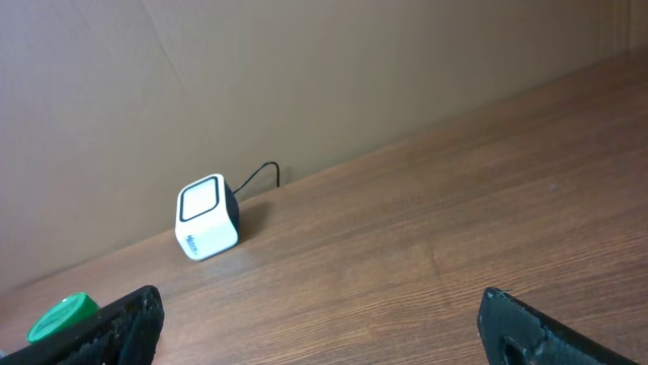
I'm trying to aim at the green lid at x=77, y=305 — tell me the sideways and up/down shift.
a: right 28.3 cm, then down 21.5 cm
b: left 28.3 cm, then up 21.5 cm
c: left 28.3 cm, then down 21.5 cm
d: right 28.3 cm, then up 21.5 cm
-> c: left 28.3 cm, then down 21.5 cm
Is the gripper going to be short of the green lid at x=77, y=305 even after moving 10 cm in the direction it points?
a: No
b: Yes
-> b: Yes
